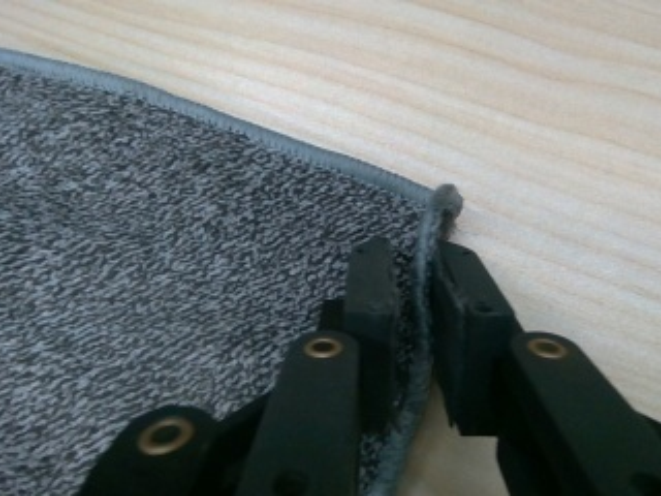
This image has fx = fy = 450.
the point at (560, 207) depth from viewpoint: 4.6 in
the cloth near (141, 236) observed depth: 4.2 in
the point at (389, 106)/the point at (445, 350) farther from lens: the point at (389, 106)
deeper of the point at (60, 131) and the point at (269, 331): the point at (60, 131)
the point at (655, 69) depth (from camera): 5.0 in
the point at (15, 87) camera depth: 5.5 in
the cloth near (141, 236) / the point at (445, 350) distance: 2.8 in
